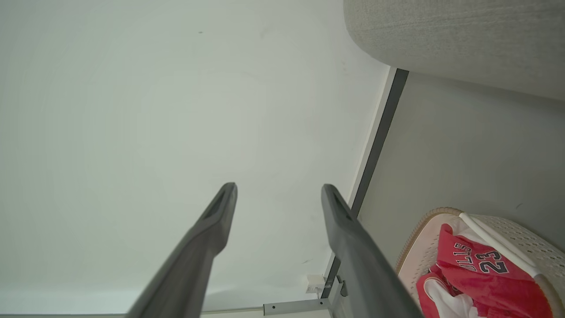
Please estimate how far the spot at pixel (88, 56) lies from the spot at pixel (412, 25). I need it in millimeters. The distance is about 693 millimeters.
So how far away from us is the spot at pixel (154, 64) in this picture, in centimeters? Maybe 54.2 centimeters.
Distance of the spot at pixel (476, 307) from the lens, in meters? That's 0.336 meters.
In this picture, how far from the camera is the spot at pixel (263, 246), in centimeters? Roughly 93.9 centimeters from the viewpoint.
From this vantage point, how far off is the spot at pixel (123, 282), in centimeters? About 94.1 centimeters.
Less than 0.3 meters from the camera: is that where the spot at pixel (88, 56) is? nope
